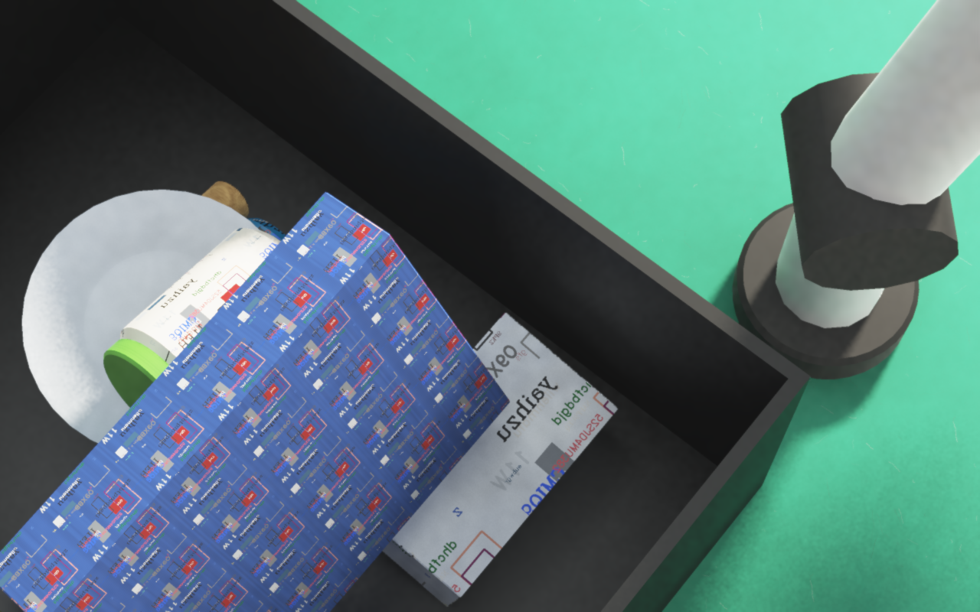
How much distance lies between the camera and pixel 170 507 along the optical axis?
111.6 centimetres

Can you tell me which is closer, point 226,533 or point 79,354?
point 226,533

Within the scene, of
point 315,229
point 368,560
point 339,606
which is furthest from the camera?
point 339,606

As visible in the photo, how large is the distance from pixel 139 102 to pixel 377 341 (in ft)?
1.369

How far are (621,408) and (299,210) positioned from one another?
274 mm

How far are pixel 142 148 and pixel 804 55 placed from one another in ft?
1.624

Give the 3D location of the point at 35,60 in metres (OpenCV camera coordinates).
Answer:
(-0.327, -0.177, 1.469)

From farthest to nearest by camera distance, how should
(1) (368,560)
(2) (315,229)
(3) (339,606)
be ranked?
(3) (339,606) → (1) (368,560) → (2) (315,229)

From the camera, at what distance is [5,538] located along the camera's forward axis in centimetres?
138.1

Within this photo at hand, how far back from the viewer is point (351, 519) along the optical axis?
4.078 feet

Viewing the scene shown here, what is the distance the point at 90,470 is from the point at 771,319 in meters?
0.508

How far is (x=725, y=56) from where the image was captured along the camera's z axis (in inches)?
60.04

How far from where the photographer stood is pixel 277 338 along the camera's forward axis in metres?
1.128

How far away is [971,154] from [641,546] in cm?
37.3

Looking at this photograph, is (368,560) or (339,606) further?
(339,606)

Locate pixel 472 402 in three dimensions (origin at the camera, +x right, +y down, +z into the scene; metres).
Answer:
(-0.011, 0.060, 1.275)

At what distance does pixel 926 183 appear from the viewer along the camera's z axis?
1.195 metres

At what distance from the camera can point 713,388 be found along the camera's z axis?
129.1 centimetres

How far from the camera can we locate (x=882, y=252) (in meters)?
1.245

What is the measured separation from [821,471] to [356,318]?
0.409m

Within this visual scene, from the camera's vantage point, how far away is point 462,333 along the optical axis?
143.8cm

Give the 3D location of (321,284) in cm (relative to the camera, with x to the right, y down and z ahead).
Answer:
(-9.4, -1.2, 113.7)
